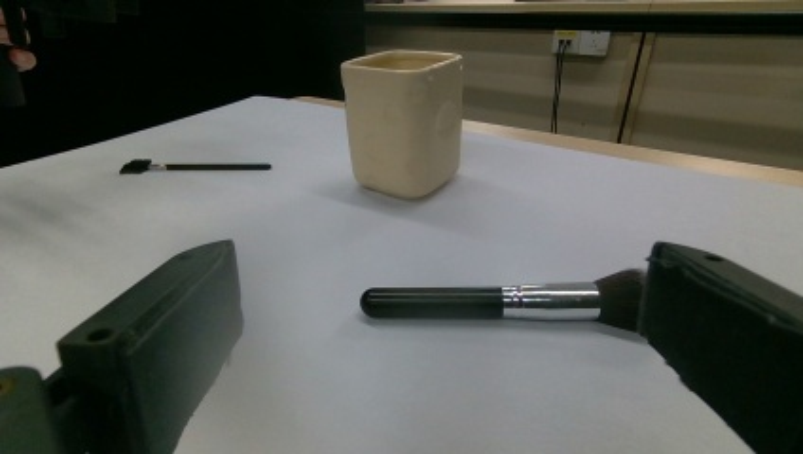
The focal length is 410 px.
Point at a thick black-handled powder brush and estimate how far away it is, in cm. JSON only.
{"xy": [603, 299], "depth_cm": 21.5}
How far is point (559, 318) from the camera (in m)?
0.224
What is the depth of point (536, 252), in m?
0.283
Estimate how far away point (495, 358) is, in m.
0.208
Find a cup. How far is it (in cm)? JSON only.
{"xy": [402, 84], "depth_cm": 29.8}
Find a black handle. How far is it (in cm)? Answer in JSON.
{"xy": [470, 301], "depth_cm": 22.4}
